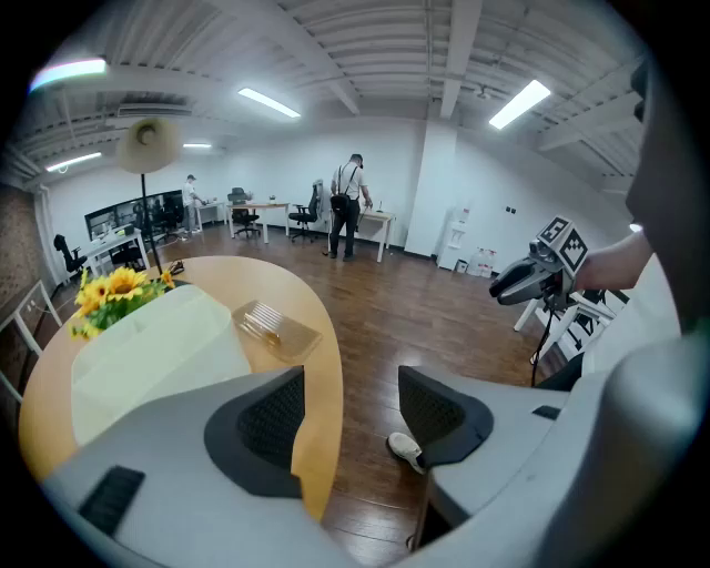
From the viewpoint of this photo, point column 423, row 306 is 68.7 inches away.
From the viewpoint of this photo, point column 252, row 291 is 16.3 inches away.
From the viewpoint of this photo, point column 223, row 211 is 160.4 inches away.
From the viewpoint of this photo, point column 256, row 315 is 13.3 inches away.
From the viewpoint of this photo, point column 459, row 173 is 93.9 inches away.
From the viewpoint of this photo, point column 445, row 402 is 2.4 inches away.
